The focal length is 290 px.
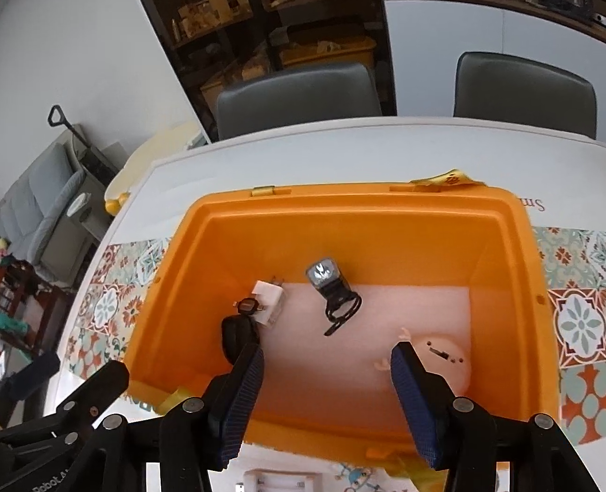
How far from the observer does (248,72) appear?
108.8 cm

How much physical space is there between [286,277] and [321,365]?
0.358ft

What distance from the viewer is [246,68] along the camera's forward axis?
108.2 cm

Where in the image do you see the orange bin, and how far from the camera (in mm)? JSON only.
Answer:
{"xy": [527, 253], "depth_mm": 150}

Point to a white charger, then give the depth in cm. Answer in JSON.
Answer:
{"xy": [269, 302], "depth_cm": 31.3}

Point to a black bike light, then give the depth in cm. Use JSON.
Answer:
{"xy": [330, 288], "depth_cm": 25.6}

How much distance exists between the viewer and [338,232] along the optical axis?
251mm

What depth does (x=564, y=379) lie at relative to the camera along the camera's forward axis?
0.619 feet

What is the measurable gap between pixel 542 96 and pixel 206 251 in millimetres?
707

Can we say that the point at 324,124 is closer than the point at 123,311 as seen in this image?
No

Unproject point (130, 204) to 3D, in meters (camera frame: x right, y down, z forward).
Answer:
(-0.432, -0.112, 0.631)

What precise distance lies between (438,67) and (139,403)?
45.25 inches

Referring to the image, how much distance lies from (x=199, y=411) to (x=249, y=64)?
1.33 meters

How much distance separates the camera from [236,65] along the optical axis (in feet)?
3.62

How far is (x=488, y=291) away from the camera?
0.680 feet

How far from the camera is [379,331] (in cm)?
28.2

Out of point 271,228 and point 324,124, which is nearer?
point 271,228

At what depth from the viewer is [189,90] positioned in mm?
1080

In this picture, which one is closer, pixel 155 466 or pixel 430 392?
pixel 430 392

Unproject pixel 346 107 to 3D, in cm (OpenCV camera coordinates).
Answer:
(8.7, -29.7, 56.4)
